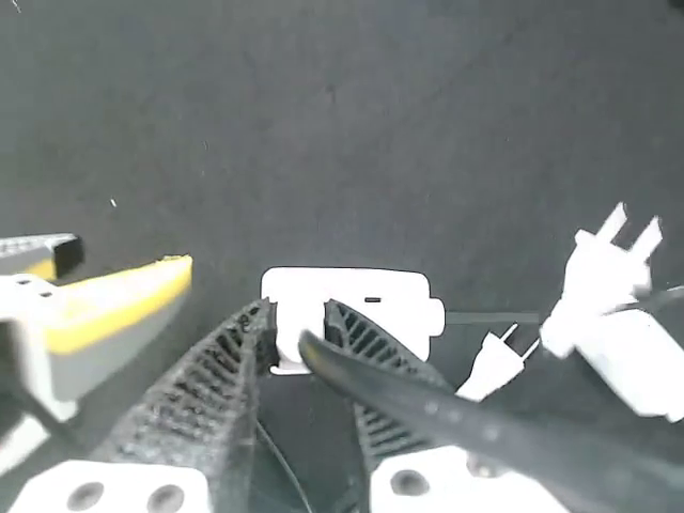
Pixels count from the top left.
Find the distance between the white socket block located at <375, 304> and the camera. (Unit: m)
0.131 m.
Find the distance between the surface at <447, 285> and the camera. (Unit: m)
0.259 m.
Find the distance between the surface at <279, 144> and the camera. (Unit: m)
0.298 m.
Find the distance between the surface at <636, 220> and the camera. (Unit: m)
0.272 m.
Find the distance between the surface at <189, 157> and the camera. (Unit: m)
0.295 m.
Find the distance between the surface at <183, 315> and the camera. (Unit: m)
0.256 m.
